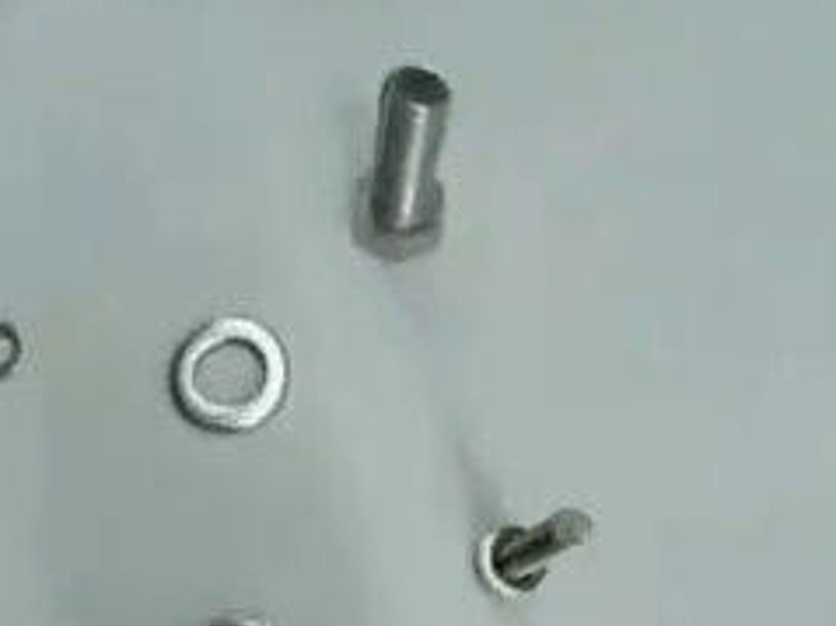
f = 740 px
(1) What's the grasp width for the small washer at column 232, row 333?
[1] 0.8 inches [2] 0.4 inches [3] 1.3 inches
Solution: 3
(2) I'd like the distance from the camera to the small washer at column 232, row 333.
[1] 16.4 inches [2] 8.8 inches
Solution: 2
